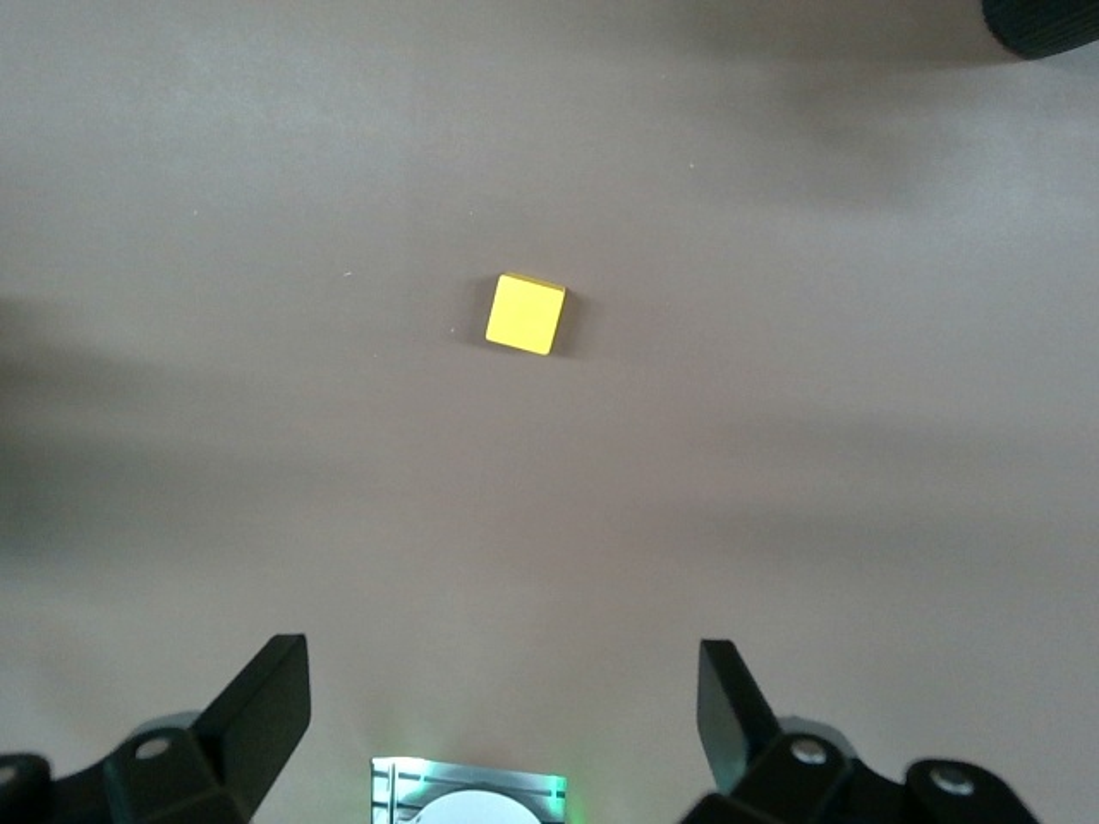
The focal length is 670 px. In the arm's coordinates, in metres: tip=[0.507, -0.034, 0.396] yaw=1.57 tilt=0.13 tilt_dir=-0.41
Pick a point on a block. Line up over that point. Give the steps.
Block: pixel (524, 315)
Going straight down, the gripper lands at: (561, 373)
Error right in the image ≈ -0.026 m
Error up in the image ≈ 0.053 m
Image right, in the arm's axes = (cos(yaw), sin(yaw)) = (cos(1.57), sin(1.57)) = (0.001, 1.000)
Image up, in the arm's axes = (-sin(yaw), cos(yaw)) = (-1.000, 0.001)
Move = error right × image right + error up × image up = -0.026 × (0.001, 1.000) + 0.053 × (-1.000, 0.001) = (-0.053, -0.026) m
Goal = tip + move = (0.507, -0.034) + (-0.053, -0.026) = (0.454, -0.060) m
Distance to move = √((-0.053)² + (-0.026)²) = 0.059 m
Lined up to begin with (within 0.02 m)? 0.059 ≥ 0.02, so no
